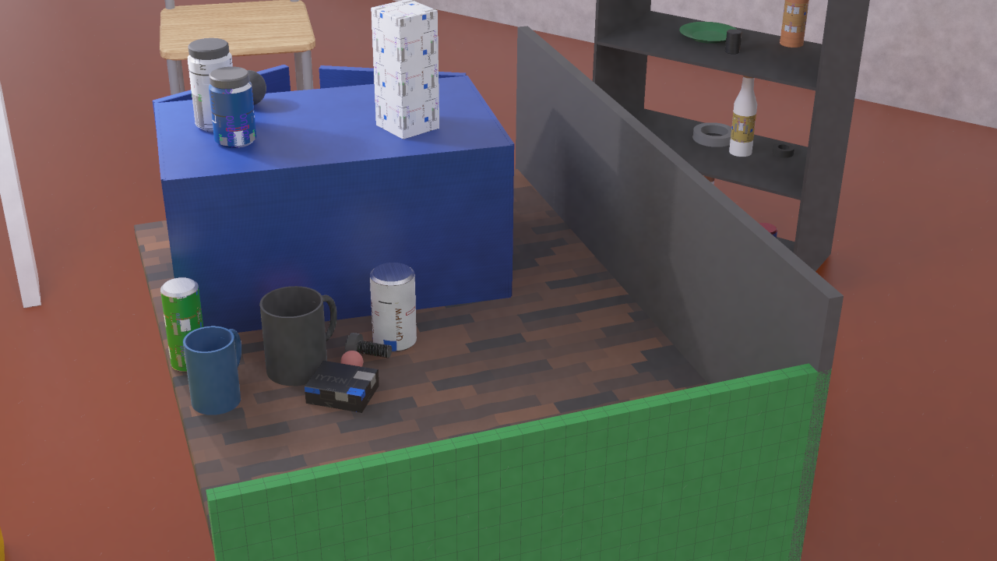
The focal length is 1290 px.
distance between the ball near (352, 358) and point (520, 188) (metres): 0.68
distance camera to the can near (393, 305) (metres): 1.89
depth of the mug near (295, 335) (metres): 1.81
